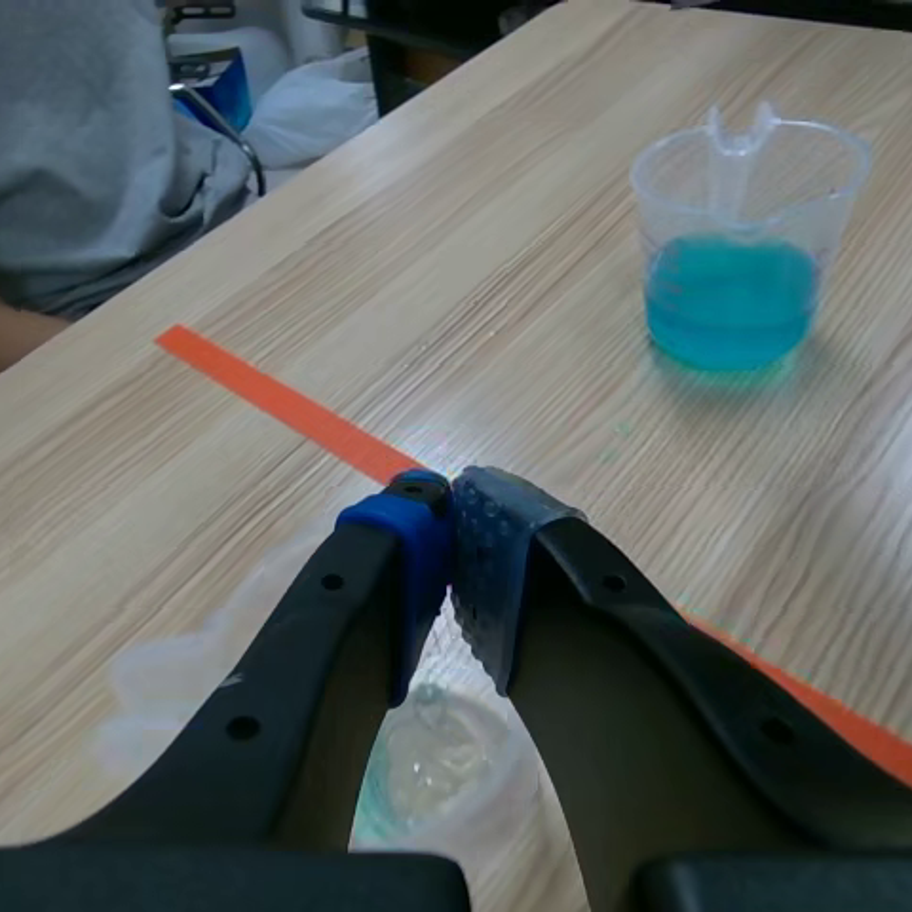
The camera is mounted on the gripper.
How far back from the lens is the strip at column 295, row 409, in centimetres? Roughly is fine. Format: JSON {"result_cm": 39}
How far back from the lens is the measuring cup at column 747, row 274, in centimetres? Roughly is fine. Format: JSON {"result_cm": 31}
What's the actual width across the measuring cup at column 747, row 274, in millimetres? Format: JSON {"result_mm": 86}
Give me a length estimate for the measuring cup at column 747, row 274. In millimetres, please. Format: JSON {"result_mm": 122}
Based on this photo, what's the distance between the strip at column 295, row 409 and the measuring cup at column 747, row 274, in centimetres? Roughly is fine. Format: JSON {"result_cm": 22}
